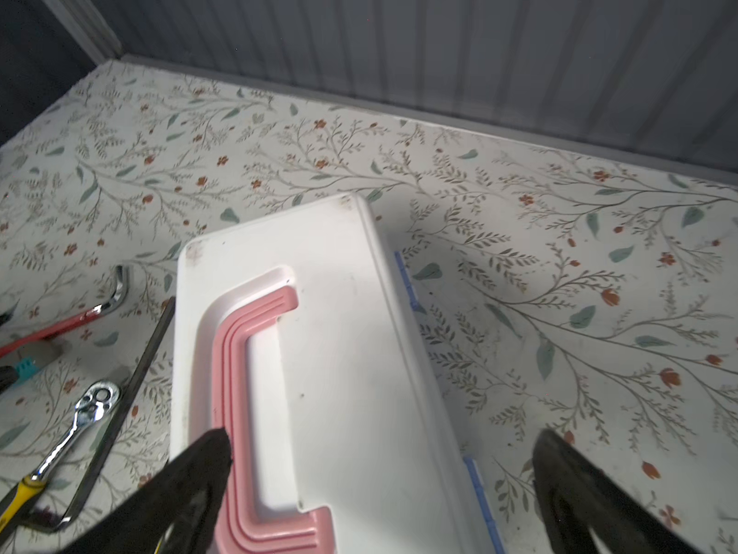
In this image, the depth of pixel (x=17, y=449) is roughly 306 millimeters.
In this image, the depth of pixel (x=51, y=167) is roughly 487 millimeters.
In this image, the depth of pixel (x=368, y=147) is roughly 418 millimeters.
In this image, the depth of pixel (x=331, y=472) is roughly 146 millimeters.
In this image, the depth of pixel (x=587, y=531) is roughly 78 millimeters.
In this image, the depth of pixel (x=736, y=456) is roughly 225 millimeters.
